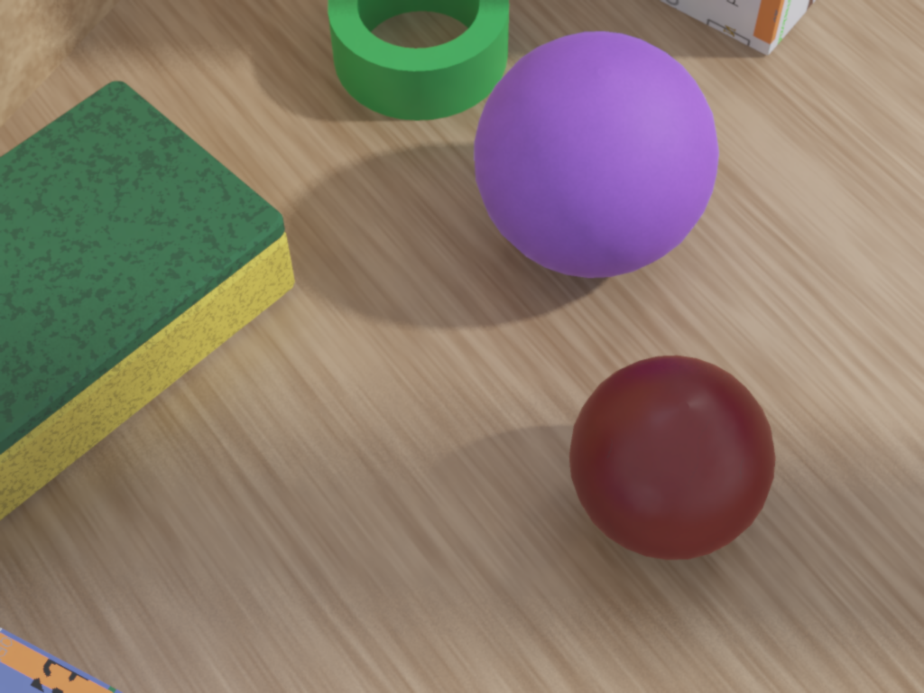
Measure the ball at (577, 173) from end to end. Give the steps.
Physical size ≈ 5.5 cm
Endpoints: (514, 244), (679, 63)
Size in the image = √((679 - 514)² + (244 - 63)²) = 245 px
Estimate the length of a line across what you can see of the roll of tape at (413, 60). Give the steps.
Physical size ≈ 4.5 cm
Endpoints: (334, 60), (506, 60)
Size in the image = 506 - 334 = 172 px
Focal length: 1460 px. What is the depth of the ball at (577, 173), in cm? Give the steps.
Distance from the camera = focal length × physical size / size in the image = 1460 × 5.5 / 245 = 32.8 cm
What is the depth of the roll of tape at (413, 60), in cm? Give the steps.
Distance from the camera = focal length × physical size / size in the image = 1460 × 4.5 / 172 = 38.2 cm
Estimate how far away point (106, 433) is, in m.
0.332
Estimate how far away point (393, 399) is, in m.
0.340
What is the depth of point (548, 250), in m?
0.329
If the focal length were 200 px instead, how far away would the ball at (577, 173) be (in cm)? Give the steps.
Distance from the camera = focal length × physical size / size in the image = 200 × 5.5 / 245 = 4.5 cm
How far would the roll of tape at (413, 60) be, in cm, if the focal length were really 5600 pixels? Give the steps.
Distance from the camera = focal length × physical size / size in the image = 5600 × 4.5 / 172 = 146.5 cm
